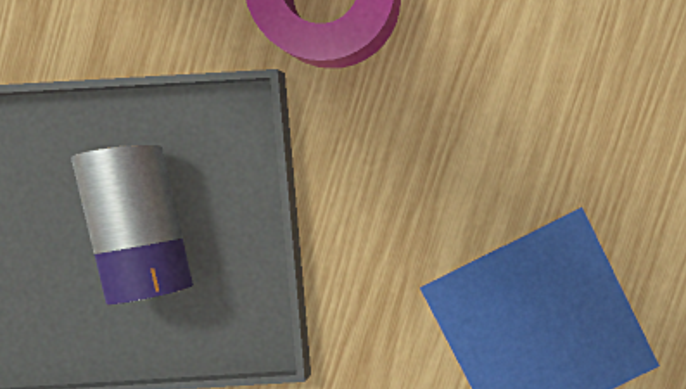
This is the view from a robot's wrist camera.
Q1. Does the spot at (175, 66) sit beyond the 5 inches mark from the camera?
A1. Yes.

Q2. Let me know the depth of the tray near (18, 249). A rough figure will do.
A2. Around 13 inches.

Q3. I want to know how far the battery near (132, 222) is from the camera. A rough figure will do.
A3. Around 11 inches.

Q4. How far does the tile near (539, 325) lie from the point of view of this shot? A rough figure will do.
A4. Around 11 inches.

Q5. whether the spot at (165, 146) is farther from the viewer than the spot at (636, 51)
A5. Yes.

